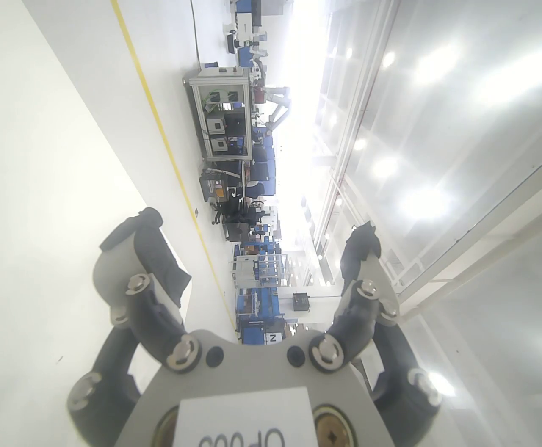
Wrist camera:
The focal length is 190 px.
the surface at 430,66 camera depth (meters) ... 3.72
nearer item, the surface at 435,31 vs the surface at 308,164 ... surface at 435,31
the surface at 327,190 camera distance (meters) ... 7.12
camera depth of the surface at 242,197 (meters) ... 4.21
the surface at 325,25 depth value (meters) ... 4.58
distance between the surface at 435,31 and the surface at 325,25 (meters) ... 2.33
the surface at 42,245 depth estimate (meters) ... 0.29
